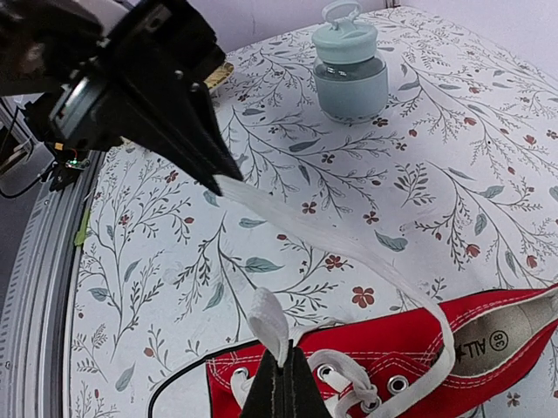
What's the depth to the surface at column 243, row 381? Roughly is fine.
Approx. 14 centimeters
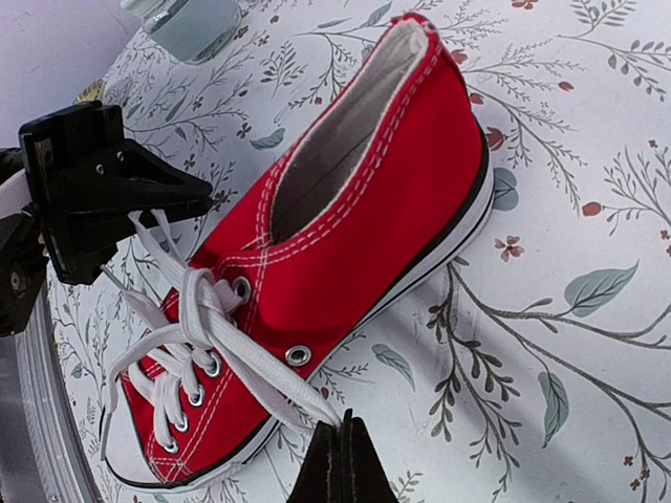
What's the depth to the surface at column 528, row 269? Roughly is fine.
Approx. 12 centimeters
